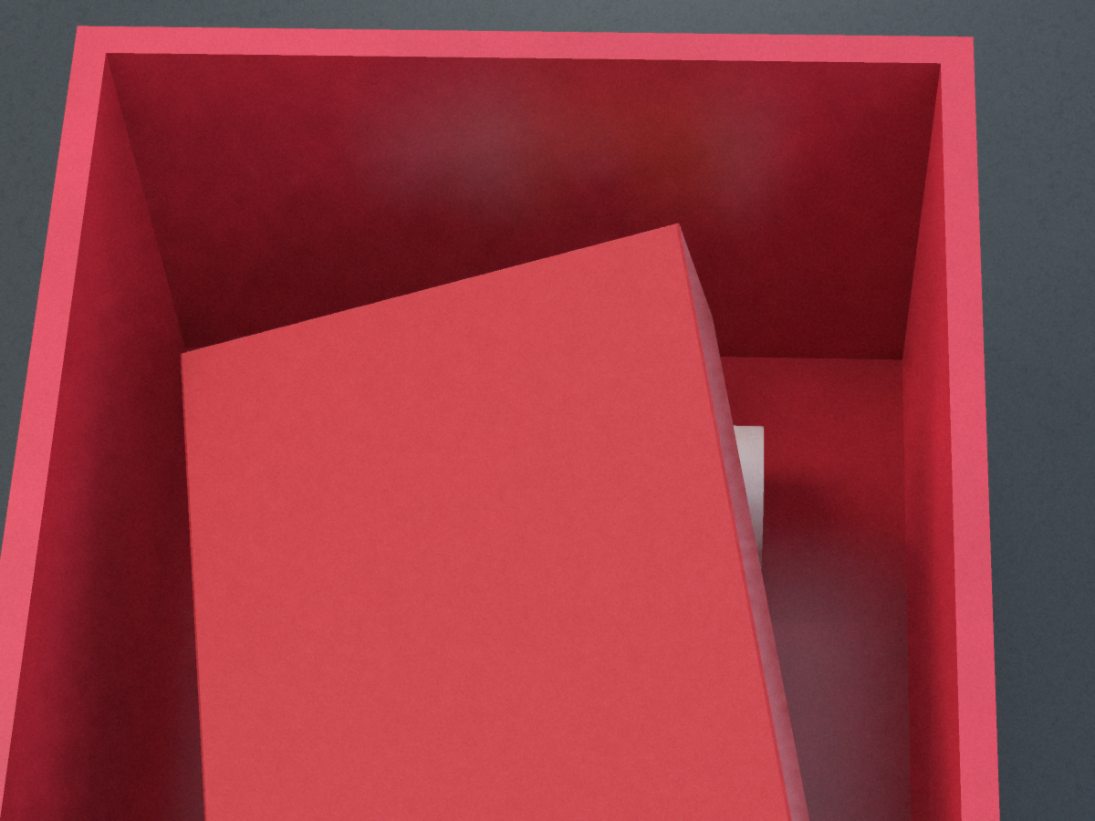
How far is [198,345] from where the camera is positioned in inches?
40.61

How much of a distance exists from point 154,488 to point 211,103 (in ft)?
0.457

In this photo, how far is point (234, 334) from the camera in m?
1.024

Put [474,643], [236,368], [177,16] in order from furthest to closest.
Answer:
[177,16], [236,368], [474,643]

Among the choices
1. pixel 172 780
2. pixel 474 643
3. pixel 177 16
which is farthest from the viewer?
pixel 177 16

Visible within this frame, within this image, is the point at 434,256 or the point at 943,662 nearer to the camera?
the point at 943,662

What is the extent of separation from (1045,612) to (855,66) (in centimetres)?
20.3

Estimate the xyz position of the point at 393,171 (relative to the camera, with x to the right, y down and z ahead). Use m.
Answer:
(-0.047, -0.073, 0.936)

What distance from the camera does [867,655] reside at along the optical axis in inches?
38.10

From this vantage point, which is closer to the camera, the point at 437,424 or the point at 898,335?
the point at 437,424

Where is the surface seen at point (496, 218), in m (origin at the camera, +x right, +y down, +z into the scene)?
(-0.016, -0.060, 0.956)

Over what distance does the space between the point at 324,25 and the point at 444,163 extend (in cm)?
18.9

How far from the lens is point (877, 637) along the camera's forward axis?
971mm

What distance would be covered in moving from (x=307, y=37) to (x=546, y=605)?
197mm

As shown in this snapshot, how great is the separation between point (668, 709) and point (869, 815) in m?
0.195

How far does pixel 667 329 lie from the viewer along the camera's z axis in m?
0.836

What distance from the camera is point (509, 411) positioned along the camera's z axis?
83.3cm

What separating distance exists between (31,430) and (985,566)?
257 mm

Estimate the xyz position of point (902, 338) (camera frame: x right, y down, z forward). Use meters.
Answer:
(0.117, -0.024, 1.009)

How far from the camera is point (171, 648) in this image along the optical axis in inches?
38.49

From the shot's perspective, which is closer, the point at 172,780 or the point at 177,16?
the point at 172,780

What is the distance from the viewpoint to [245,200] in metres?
0.953

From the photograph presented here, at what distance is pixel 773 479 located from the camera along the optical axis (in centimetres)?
100.0
